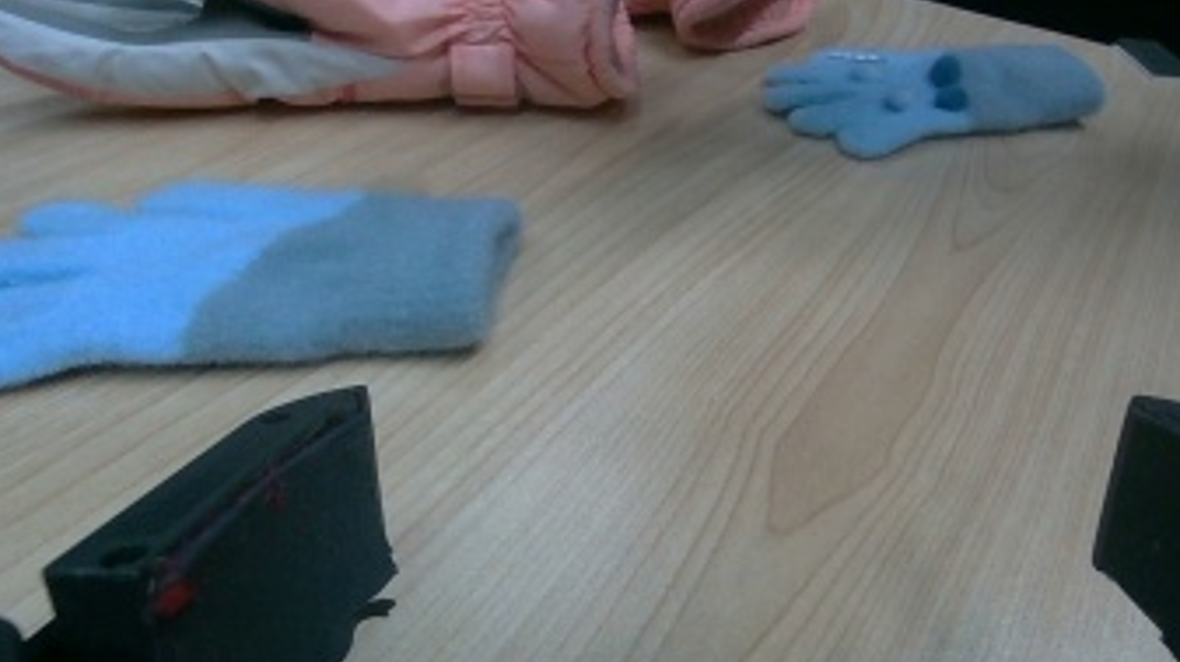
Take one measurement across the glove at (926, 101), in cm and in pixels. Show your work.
Actual size ≈ 13.6 cm
Opposite edges: (768, 105), (1104, 97)
Apparent size = √((1104 − 768)² + (105 − 97)²) = 336 px
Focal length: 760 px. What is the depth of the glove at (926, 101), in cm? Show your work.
Distance = focal length × actual size ÷ apparent size = 760 × 13.6 ÷ 336 = 30.8 cm
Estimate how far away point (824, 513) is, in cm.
15.6
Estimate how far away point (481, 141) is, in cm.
26.1
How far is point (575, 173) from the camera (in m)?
0.250
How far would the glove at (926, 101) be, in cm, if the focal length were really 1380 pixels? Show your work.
Distance = focal length × actual size ÷ apparent size = 1380 × 13.6 ÷ 336 = 55.9 cm
